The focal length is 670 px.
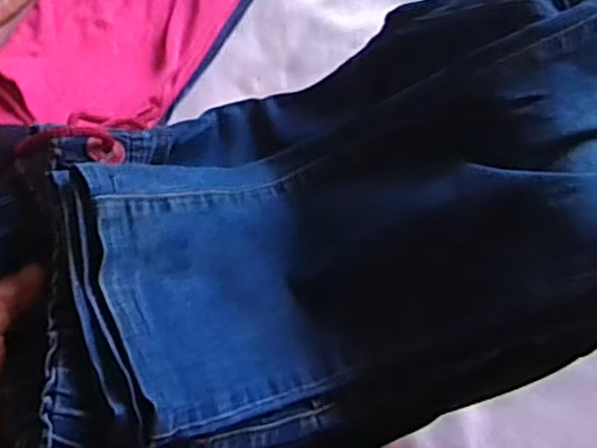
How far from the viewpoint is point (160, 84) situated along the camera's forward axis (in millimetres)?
661

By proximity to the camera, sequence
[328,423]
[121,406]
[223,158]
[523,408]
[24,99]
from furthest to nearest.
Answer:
[523,408], [24,99], [223,158], [328,423], [121,406]

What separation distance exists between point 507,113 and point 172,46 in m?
0.384

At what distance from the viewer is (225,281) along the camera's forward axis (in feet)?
1.280

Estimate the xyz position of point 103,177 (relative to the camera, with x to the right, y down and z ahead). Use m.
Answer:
(-0.101, -0.024, 0.334)

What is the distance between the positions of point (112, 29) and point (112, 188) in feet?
1.247

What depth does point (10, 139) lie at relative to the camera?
1.193 ft

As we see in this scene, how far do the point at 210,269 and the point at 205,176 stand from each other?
0.060m

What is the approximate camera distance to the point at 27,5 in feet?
2.239

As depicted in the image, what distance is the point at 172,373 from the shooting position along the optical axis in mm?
326

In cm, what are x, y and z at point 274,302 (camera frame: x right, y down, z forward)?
(-1.6, 4.8, 41.1)

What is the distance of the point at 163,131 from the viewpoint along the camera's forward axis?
1.298 feet

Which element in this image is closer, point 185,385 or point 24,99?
point 185,385

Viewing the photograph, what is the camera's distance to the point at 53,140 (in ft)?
1.138

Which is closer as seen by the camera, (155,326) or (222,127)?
(155,326)

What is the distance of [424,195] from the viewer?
41.0 cm

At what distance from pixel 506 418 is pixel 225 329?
382mm

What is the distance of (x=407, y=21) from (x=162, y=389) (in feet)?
0.952

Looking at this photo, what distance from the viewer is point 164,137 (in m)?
0.392

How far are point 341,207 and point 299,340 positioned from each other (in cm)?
8.8

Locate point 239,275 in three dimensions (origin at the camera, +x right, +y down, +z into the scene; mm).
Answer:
(-36, 31, 398)

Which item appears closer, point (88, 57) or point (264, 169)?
point (264, 169)

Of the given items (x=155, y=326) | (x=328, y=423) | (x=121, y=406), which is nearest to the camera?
(x=121, y=406)
